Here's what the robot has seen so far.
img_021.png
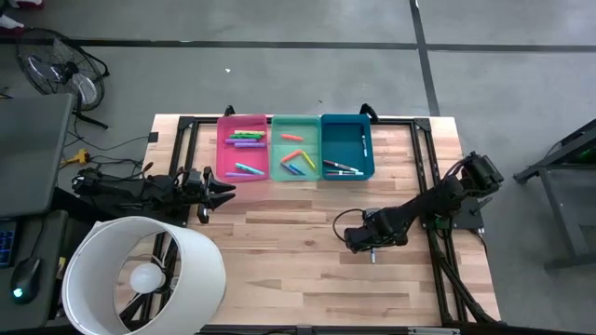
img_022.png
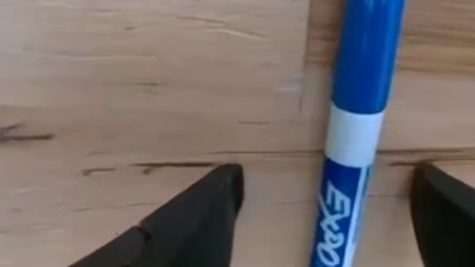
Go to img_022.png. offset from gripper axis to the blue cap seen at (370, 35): 0.4 centimeters to the right and 3.9 centimeters up.
